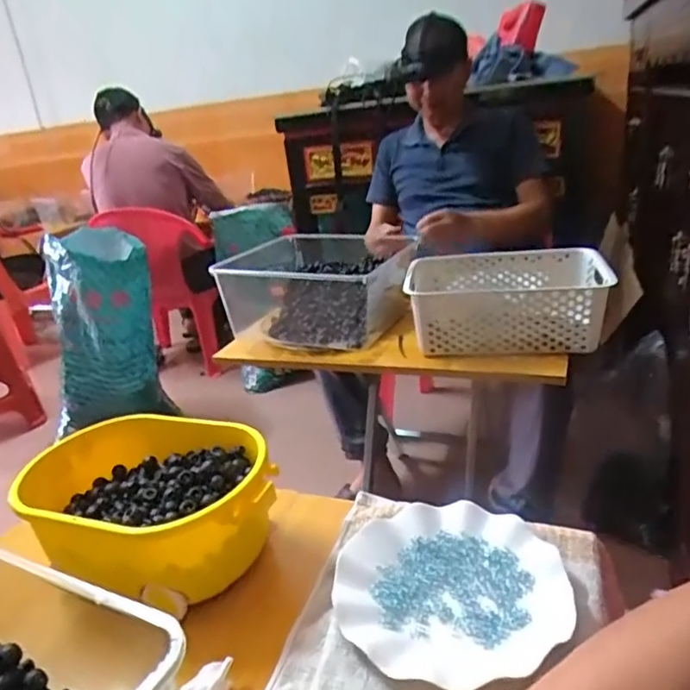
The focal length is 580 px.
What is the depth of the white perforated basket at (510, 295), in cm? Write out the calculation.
Opposite edges: (403, 291), (616, 284)
Actual span ~ 35.6 cm
Span in pixels = sqrt((616 - 403)**2 + (291 - 284)**2) = 213 px
Distance from the camera = focal length * actual span / span in pixels = 580 * 35.6 / 213 = 96.9 cm
